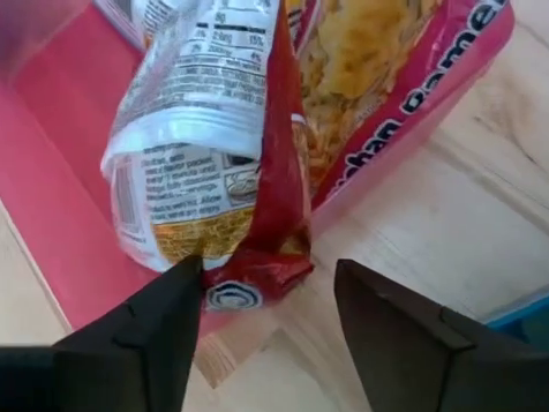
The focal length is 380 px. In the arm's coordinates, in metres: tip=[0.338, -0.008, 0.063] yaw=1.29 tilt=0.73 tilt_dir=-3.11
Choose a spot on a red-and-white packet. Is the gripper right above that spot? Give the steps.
Red-and-white packet: at (212, 162)
Going straight down, the gripper lands at: (271, 273)
Gap right in the picture: about -0.010 m
Gap up in the picture: about 0.025 m
Picture right, in the arm's axes = (cos(yaw), sin(yaw)) = (cos(1.29), sin(1.29)) = (0.277, 0.961)
Picture up, in the arm's axes = (-sin(yaw), cos(yaw)) = (-0.961, 0.277)
Move = gap right * picture right + gap up * picture up = -0.010 * (0.277, 0.961) + 0.025 * (-0.961, 0.277) = (-0.027, -0.003) m
Goal = tip + move = (0.338, -0.008) + (-0.027, -0.003) = (0.311, -0.011) m
Distance to move = sqrt((-0.027)^2 + (-0.003)^2) = 0.027 m
Lined up (within 0.02 m)? 0.027 >= 0.02, so no
